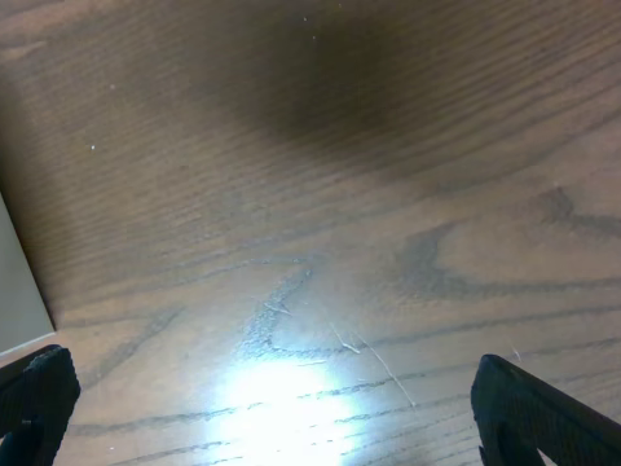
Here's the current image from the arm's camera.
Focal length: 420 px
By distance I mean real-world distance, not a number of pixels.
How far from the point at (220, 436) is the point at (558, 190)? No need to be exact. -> roughly 23 centimetres
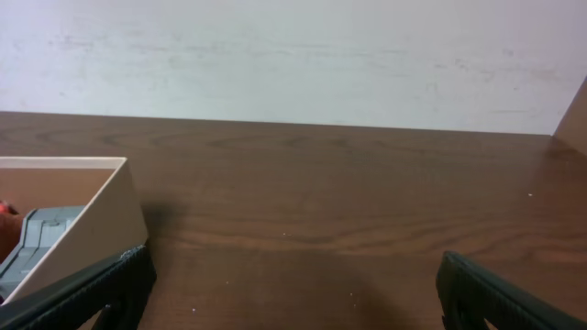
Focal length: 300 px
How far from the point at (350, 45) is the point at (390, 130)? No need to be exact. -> roughly 19 centimetres
